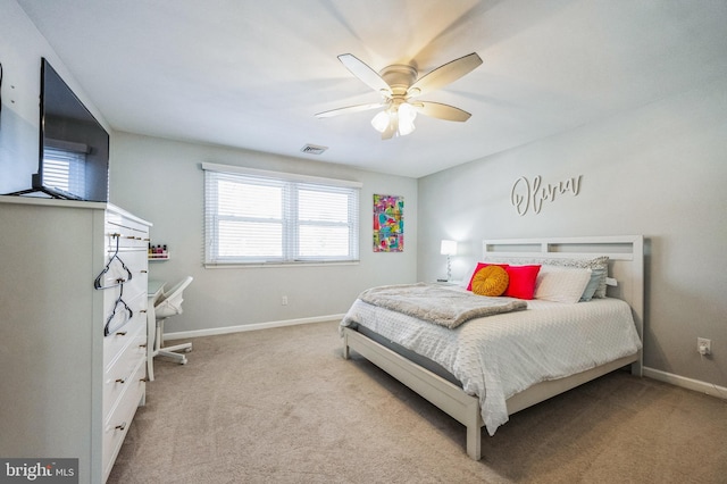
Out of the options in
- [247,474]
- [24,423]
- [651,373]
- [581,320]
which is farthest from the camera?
[651,373]

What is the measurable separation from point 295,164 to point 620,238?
381 cm

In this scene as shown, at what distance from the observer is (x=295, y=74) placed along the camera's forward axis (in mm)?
2205

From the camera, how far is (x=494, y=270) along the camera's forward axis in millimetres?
2928

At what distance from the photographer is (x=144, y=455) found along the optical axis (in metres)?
1.57

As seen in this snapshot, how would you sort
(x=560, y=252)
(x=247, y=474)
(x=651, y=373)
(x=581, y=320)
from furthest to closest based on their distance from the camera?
(x=560, y=252)
(x=651, y=373)
(x=581, y=320)
(x=247, y=474)

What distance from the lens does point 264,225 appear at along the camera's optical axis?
403cm

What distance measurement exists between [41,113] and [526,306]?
3.04 m

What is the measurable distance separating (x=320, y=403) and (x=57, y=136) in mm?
2255

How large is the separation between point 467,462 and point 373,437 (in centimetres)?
52

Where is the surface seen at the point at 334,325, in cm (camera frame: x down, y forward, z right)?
(118, 416, -41)

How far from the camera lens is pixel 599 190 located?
291cm

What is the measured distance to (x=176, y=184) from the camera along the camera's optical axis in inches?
140

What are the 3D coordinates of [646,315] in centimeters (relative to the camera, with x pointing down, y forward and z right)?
(65, 262, 252)

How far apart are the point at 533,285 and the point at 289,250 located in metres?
3.03

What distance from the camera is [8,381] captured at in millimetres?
1061

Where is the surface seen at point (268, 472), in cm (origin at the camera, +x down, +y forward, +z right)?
(113, 145, -47)

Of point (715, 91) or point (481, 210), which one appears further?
point (481, 210)

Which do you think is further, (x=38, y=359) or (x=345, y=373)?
(x=345, y=373)

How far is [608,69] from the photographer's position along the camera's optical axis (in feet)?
6.92

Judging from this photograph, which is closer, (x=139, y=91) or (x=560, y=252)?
(x=139, y=91)

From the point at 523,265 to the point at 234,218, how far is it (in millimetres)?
3461

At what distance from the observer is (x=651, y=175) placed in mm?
2582
